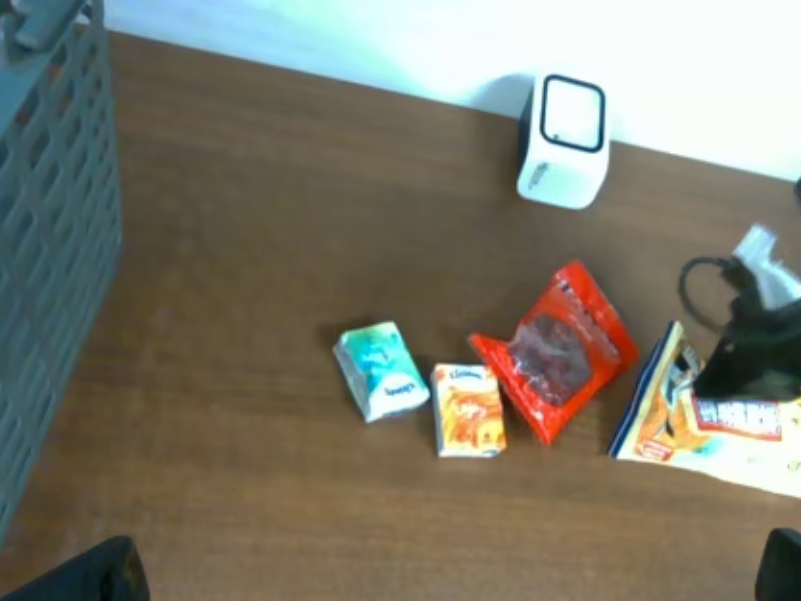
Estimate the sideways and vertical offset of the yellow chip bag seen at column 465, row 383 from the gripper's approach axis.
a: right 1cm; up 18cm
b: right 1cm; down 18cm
b
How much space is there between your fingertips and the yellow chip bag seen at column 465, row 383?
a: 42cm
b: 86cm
a
